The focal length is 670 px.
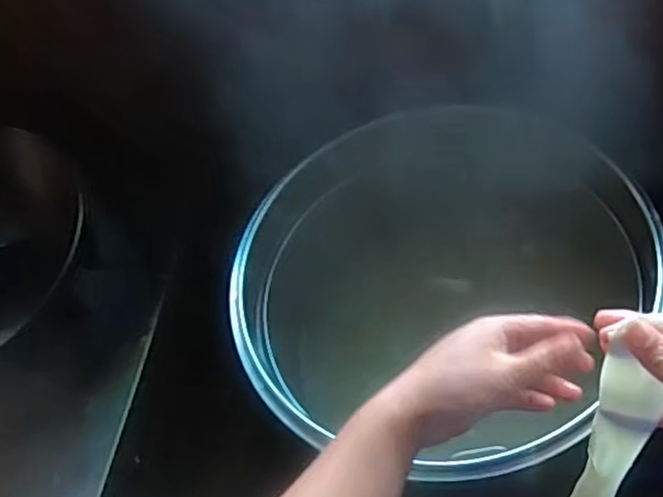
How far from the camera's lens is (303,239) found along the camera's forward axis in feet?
3.089

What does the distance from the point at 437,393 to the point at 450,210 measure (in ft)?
2.069

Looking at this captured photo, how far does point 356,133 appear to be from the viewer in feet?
3.082

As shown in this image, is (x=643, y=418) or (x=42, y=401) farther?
(x=42, y=401)

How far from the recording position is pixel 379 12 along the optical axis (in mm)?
903

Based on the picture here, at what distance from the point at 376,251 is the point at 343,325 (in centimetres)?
11.9

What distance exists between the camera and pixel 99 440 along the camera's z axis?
2.888 ft

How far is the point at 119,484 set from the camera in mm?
859

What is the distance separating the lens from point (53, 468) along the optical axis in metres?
0.845

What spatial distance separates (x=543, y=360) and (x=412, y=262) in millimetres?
629

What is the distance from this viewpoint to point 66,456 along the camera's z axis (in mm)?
857

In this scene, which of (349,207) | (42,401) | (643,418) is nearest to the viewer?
(643,418)

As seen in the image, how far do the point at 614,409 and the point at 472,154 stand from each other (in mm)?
620

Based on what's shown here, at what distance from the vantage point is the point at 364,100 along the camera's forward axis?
0.955 meters

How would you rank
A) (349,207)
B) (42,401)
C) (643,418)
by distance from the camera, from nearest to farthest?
(643,418) < (42,401) < (349,207)

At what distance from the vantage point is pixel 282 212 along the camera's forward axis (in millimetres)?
917

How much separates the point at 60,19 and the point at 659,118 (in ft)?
2.421

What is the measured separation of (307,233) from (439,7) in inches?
13.08

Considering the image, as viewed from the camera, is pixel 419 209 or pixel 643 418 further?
pixel 419 209

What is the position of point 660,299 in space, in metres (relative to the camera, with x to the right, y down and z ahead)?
(0.389, 0.056, 0.729)

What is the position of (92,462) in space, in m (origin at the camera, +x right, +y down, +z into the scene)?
(-0.284, 0.267, 0.871)

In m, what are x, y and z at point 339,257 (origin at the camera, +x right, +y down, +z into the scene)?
(0.017, 0.016, 0.972)
